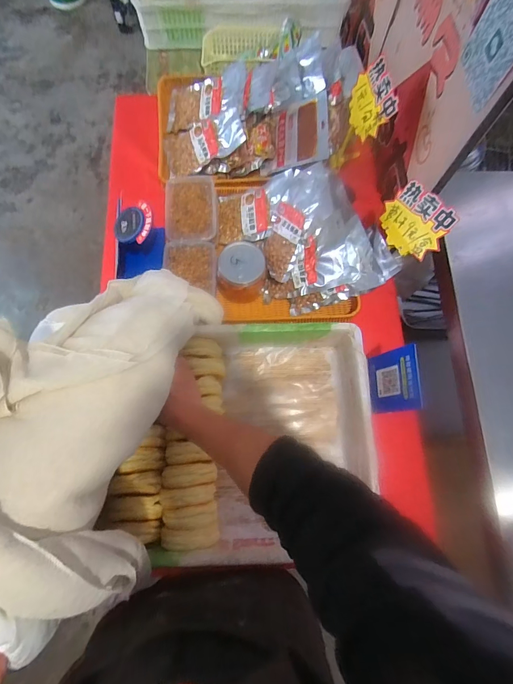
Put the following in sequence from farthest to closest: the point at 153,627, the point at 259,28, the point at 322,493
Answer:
the point at 259,28
the point at 153,627
the point at 322,493

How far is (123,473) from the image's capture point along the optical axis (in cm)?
60.8

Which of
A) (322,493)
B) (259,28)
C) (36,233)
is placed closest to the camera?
(322,493)

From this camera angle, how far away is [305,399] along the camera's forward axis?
74.0 cm

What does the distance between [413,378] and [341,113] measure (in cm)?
69.6

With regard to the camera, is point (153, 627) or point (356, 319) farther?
point (356, 319)

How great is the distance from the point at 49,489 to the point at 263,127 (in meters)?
0.882

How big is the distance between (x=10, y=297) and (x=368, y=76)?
5.563 feet

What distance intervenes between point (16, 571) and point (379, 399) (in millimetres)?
614

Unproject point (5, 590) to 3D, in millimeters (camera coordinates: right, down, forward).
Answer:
(-207, 205, 292)

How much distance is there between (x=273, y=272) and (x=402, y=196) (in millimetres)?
288

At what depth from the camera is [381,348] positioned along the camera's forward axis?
831 mm

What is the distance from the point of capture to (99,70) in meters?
1.873

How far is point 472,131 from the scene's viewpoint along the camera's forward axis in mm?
579

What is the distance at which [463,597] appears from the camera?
0.772ft

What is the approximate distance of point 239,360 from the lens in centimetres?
75.7

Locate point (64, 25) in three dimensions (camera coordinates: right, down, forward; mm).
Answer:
(-1095, -1807, 2015)

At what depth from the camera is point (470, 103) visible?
58.2 cm

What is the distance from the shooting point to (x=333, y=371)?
2.455 feet

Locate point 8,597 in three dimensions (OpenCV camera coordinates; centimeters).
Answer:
(-20.6, 21.3, 29.4)

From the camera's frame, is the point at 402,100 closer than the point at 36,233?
Yes

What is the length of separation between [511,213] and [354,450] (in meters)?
0.651
